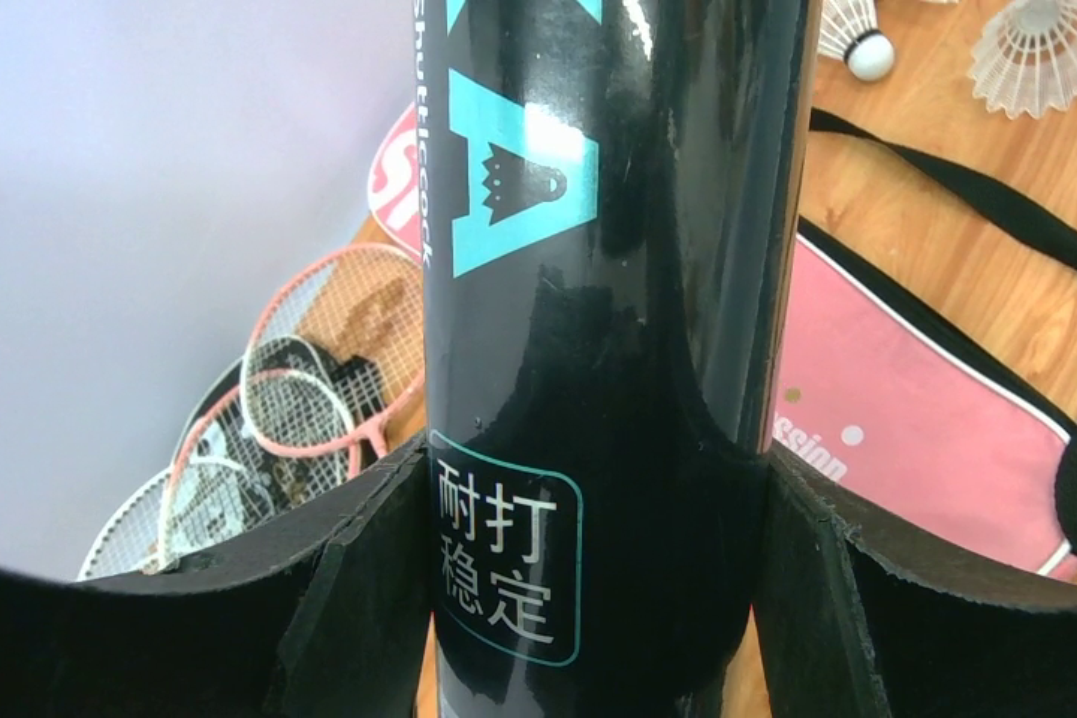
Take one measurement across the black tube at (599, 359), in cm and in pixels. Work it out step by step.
Real size ~ 5.5 cm
Endpoints: (427, 359), (774, 359)
Size in pixels = 774 - 427 = 347 px
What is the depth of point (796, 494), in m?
0.10
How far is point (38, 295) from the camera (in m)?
0.55
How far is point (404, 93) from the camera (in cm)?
71.7
